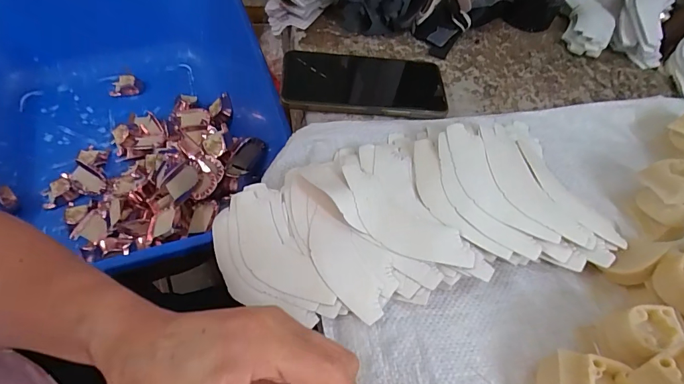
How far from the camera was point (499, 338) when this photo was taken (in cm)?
27.0

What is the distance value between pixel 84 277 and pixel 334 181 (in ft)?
0.561

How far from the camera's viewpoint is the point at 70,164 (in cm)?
61.6

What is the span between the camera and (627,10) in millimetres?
476

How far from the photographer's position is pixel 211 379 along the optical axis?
0.540 feet

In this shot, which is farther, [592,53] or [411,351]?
[592,53]

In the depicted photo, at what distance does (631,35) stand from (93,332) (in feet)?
1.954

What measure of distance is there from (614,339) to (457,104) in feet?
0.816

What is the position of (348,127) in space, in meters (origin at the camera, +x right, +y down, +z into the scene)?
(0.006, -0.059, 0.356)

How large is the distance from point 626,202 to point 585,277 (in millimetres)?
86

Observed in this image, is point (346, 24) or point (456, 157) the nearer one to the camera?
point (456, 157)

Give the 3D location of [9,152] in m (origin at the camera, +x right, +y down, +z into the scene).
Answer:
(-0.547, -0.065, 0.639)

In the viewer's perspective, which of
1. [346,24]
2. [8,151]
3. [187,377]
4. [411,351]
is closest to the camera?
[187,377]

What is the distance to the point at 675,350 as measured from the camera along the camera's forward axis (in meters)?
0.203

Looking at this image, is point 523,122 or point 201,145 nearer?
point 523,122

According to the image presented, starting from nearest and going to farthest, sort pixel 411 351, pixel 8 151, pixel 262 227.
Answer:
pixel 411 351
pixel 262 227
pixel 8 151

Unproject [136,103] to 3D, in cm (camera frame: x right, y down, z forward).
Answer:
(-37.0, -15.9, 69.7)

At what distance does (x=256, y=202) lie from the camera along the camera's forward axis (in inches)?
12.44

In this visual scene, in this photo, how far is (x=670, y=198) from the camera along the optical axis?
308 mm

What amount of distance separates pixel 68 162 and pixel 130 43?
10.49 inches

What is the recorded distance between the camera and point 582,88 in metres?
0.437

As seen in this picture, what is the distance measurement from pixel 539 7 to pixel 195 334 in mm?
516

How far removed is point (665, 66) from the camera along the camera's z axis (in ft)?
1.534
